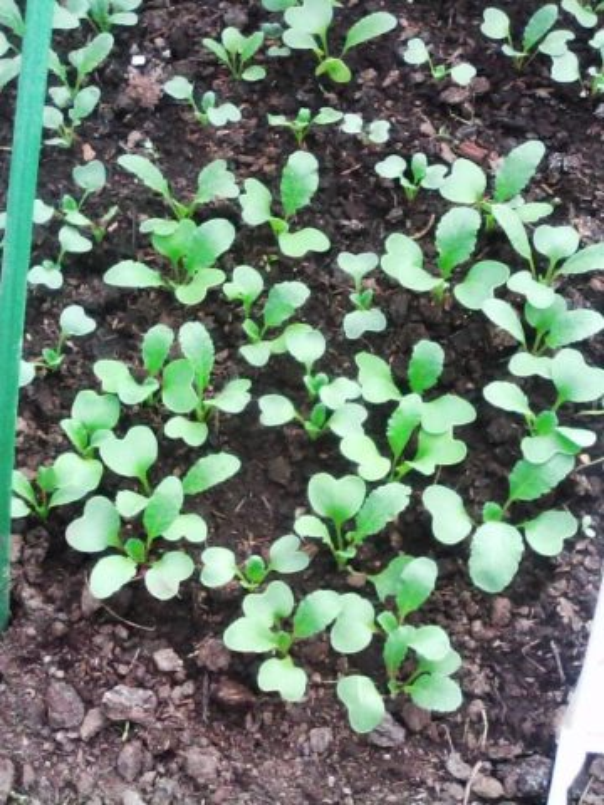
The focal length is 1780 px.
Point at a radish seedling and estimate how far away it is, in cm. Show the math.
Location: (408, 418)
Edges: (396, 478), (425, 341)
Size in the image = √((425 - 396)² + (478 - 341)²) = 140 px
Actual size ≈ 6.0 cm
Distance = focal length · actual size / size in the image = 1780 · 6.0 / 140 = 76.3 cm
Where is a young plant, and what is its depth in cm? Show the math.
Location: (151, 515)
Edges: (106, 597), (205, 457)
Size in the image = √((205 - 106)² + (597 - 457)²) = 171 px
Actual size ≈ 7.0 cm
Distance = focal length · actual size / size in the image = 1780 · 7.0 / 171 = 72.9 cm
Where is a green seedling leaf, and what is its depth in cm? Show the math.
Location: (457, 237)
Edges: (443, 275), (467, 208)
Size in the image = √((467 - 443)² + (275 - 208)²) = 71 px
Actual size ≈ 3.2 cm
Distance = focal length · actual size / size in the image = 1780 · 3.2 / 71 = 80.2 cm
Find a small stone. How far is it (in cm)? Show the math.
Location: (130, 705)
Edges: (103, 701), (156, 706)
Size in the image = √((156 - 103)² + (706 - 701)²) = 53 px
Actual size ≈ 2.1 cm
Distance = focal length · actual size / size in the image = 1780 · 2.1 / 53 = 70.5 cm
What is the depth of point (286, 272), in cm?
82.7
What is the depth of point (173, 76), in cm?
89.0
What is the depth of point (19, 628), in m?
0.727
